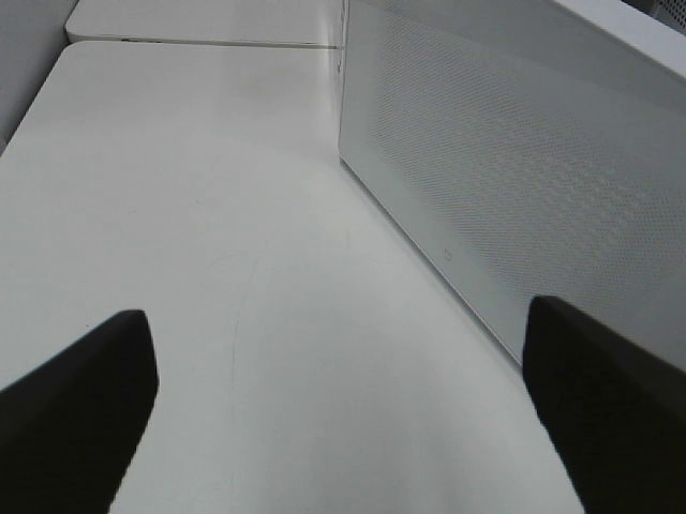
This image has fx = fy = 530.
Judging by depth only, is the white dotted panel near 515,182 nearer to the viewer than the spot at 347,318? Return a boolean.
True
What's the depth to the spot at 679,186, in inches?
9.7in from the camera.
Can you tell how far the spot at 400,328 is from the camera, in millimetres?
417mm from the camera.
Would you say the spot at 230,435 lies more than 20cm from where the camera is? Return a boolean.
True
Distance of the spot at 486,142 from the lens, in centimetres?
34.9cm.
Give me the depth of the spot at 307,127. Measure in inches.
Looks like 23.0in.
